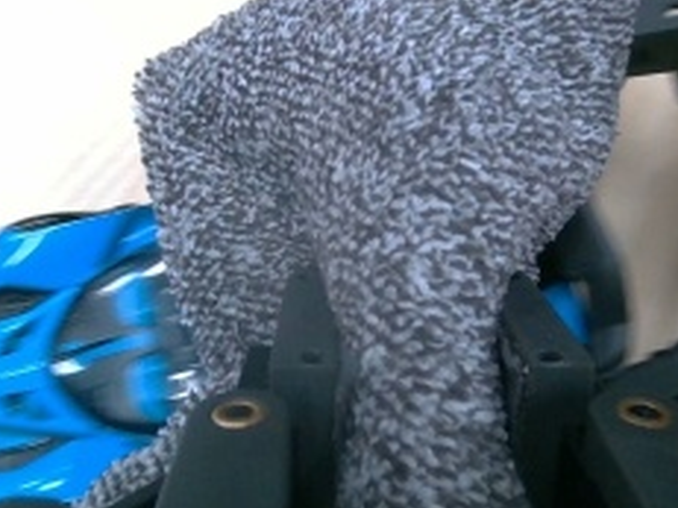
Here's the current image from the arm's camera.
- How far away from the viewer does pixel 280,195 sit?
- ~0.102 metres.
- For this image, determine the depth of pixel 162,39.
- ~0.193 metres.
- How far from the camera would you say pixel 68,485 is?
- ~0.121 metres.
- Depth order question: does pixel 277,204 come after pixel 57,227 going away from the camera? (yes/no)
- No.
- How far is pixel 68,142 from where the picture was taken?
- ~0.174 metres.
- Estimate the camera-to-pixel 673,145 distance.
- ~0.199 metres.
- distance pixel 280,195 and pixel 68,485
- ~0.071 metres.
